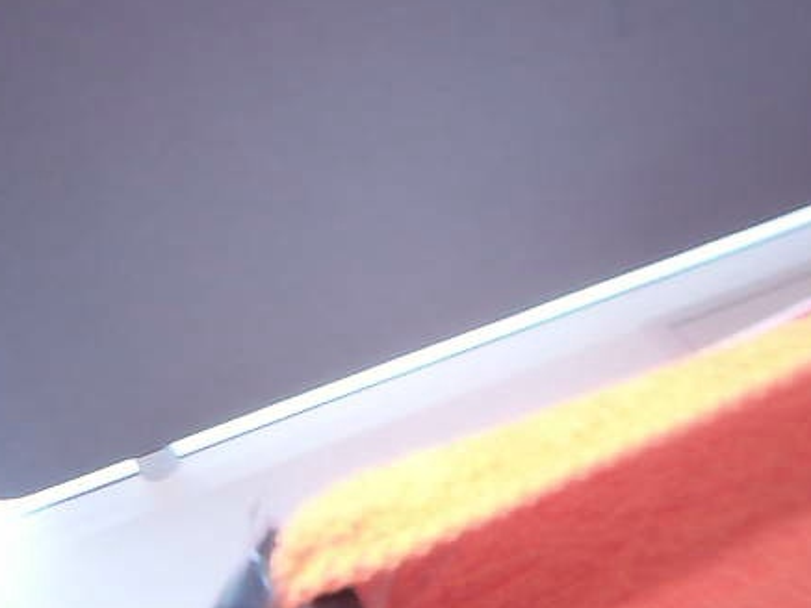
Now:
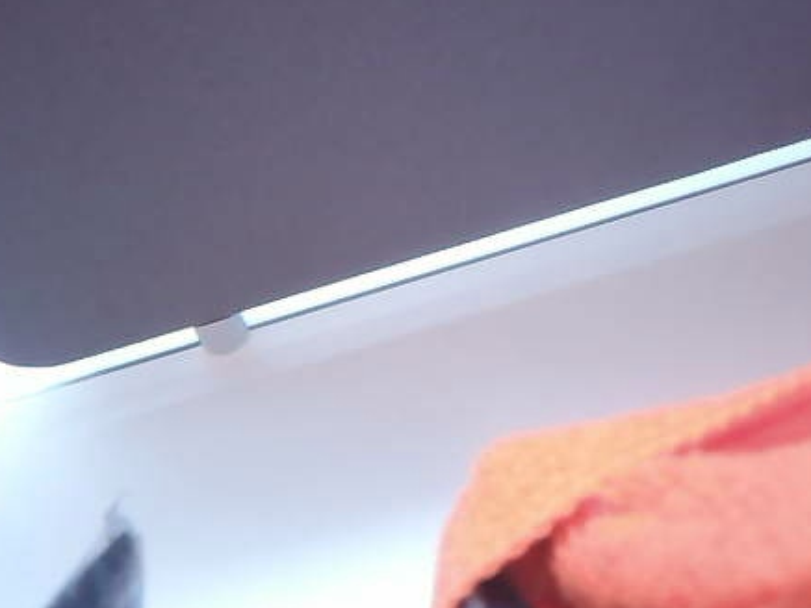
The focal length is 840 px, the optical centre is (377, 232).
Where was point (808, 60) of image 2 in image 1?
[583, 231]
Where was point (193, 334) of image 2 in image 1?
[134, 465]
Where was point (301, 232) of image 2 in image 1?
[219, 376]
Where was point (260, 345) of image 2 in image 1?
[188, 471]
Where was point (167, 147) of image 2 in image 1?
[115, 317]
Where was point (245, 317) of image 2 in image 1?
[175, 448]
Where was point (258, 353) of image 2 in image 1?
[187, 477]
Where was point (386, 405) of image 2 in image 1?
[289, 509]
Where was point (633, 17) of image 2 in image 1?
[453, 209]
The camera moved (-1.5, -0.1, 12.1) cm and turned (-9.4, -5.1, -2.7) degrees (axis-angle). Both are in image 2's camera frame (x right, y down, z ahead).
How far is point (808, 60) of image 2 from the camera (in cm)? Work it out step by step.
Same point in image 1: (583, 231)
Lens distortion: small
Without the rotation = (583, 231) rotated by (9.4, 5.1, 2.7) degrees = (671, 102)
Disparity in x = 671 - 808 = -137 px
Pixels from centre = 671 - 377 = 294 px
Depth = (focal length * move right - pixels from centre * move ahead) / disparity = (840 * (-1.5) - 294 * 12.1) / (-137) = (-1260 - 3557.4) / (-137) = -4817.4 / (-137) = 35.2 cm
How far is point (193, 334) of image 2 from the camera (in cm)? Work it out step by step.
Same point in image 1: (134, 465)
Lens distortion: small
Without the rotation = (134, 465) rotated by (9.4, 5.1, 2.7) degrees = (212, 309)
Disparity in y = 309 - 334 = -25 px
Pixels from centre = 309 - 232 = 77 px
Depth = (focal length * move down - pixels from centre * move ahead) / disparity = (840 * (-0.1) - 77 * 12.1) / (-25) = (-84 - 931.7) / (-25) = -1015.7 / (-25) = 40.6 cm
